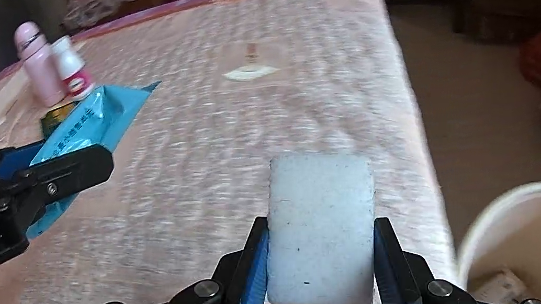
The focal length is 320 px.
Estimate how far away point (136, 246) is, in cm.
23.6
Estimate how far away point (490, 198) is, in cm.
71.3
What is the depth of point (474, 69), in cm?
108.7
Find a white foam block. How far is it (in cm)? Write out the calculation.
Position in the image: (319, 264)
Endpoints: (269, 231), (372, 233)
Apparent span = sqrt((372 - 269)^2 + (233 - 231)^2) = 103 px
Real span ≈ 3.4 cm
Distance from the camera = focal length * real span / apparent span = 320 * 3.4 / 103 = 10.6 cm
